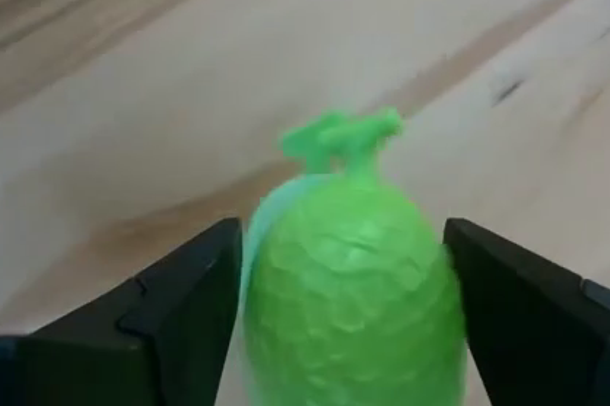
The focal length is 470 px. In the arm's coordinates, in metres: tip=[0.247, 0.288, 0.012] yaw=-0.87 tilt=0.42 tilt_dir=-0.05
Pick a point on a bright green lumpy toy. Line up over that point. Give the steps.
Bright green lumpy toy: pixel (342, 295)
Spot straight below the gripper: (353, 243)
Offset right in the picture: about -0.010 m
Offset up in the picture: about -0.004 m
Picture right, in the arm's axes = (cos(yaw), sin(yaw)) = (cos(-0.87), sin(-0.87)) = (0.645, -0.764)
Picture up, in the arm's axes = (-sin(yaw), cos(yaw)) = (0.764, 0.645)
Move = offset right * picture right + offset up * picture up = -0.010 * (0.645, -0.764) + (-0.004) * (0.764, 0.645) = (-0.010, 0.005) m
New position = tip + move = (0.247, 0.288) + (-0.010, 0.005) = (0.237, 0.293) m
Distance to move = sqrt((-0.010)^2 + 0.005^2) = 0.011 m
Lined up to begin with (within 0.02 m)? 0.011 < 0.02, so yes
